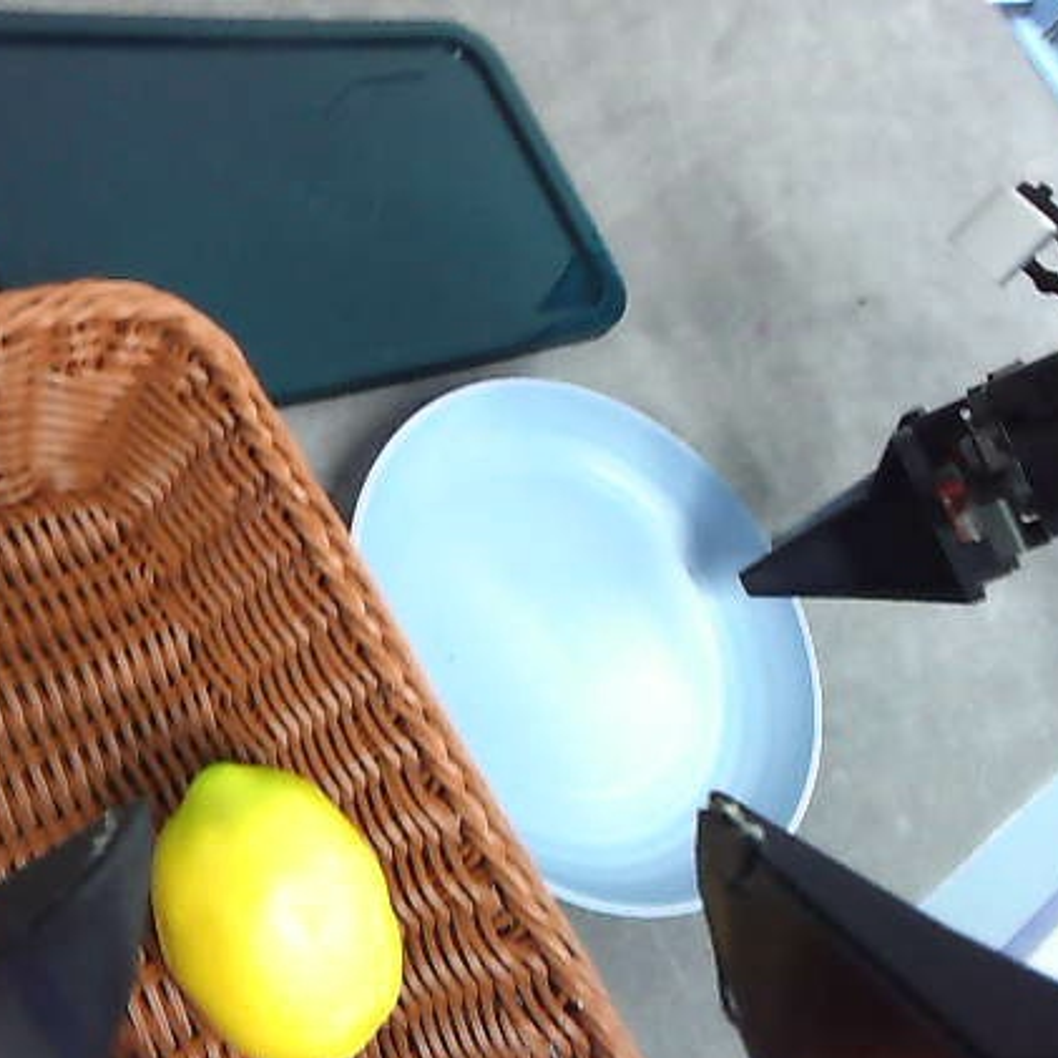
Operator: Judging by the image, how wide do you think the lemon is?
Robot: about 72 mm
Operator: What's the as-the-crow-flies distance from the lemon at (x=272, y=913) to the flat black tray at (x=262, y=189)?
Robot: about 293 mm
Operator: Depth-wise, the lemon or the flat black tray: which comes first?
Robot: the lemon
